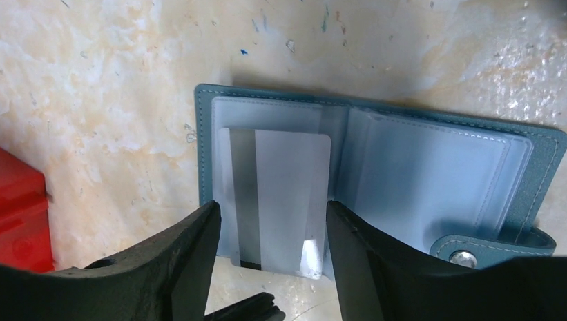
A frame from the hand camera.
[request] dist pixel (355, 224) to the card holder at (376, 169) in cm? Reply in plain English.
[reply] Measured in 3D, the distance from pixel (355, 224) to the card holder at (376, 169) is 4.0 cm.
[request] For the card holder at (376, 169) and pixel (88, 219), which is farther from the camera? Reply in plain English.
[reply] Depth comparison of the card holder at (376, 169) and pixel (88, 219): the farther is pixel (88, 219).
[request] If I'm looking through this camera, how far away is the credit card at (280, 204) in cm? Reply in plain English.
[reply] The depth of the credit card at (280, 204) is 15.1 cm.
[request] How far from the camera would you say pixel (73, 64) is in cm? Reply in plain English.
[reply] In camera coordinates, pixel (73, 64) has a depth of 20.5 cm.
[request] More than 7.6 cm between the camera and pixel (467, 118)? (yes/no)
[reply] Yes.
[request] What's the range from the camera to pixel (355, 224) in cm? Reply in plain English.
[reply] The picture puts pixel (355, 224) at a depth of 10.7 cm.
[request] What's the depth to pixel (558, 134) in cm? Reply in plain English.
[reply] Looking through the camera, pixel (558, 134) is about 11.3 cm away.
[request] Find the depth of pixel (136, 75). Measure in cm. Reply in plain English.
[reply] Pixel (136, 75) has a depth from the camera of 18.6 cm.
